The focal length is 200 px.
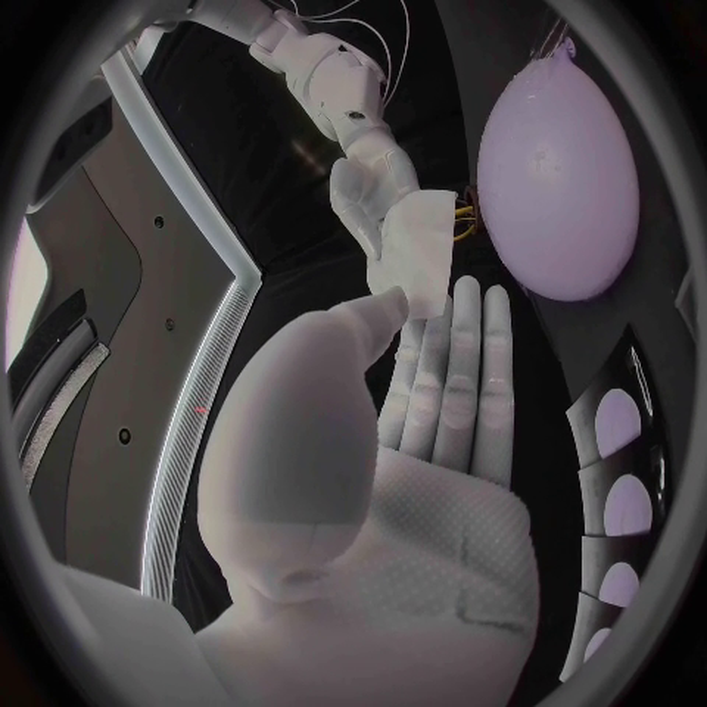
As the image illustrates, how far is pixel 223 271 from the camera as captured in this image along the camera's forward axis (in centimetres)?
135.2

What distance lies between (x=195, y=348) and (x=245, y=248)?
0.847 meters

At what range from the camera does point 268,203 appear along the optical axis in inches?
47.84

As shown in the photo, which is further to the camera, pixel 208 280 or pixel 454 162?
pixel 208 280

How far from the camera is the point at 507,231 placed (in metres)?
0.130

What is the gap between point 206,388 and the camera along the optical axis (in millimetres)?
1172

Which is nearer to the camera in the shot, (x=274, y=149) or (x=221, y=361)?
(x=274, y=149)

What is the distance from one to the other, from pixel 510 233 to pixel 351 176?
6.32 inches

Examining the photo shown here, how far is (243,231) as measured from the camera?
1427 mm

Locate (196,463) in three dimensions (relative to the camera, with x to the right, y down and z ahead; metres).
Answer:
(-1.020, 0.558, 0.965)

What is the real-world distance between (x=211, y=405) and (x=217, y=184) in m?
1.343

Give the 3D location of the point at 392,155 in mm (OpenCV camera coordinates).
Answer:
(38, -166, 167)

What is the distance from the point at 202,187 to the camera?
1.078 meters

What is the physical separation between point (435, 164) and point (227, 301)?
5.448ft

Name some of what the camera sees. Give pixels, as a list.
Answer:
- balloon [564,183]
- mask [417,255]

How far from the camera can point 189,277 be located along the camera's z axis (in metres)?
1.076

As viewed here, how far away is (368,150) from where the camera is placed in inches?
6.83

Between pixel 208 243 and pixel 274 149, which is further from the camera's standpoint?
pixel 208 243
